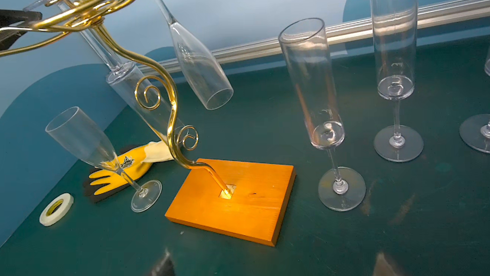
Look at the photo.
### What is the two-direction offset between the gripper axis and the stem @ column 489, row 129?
Right: 31.7 centimeters / down: 7.8 centimeters.

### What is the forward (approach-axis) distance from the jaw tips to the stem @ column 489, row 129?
26.2 centimeters.

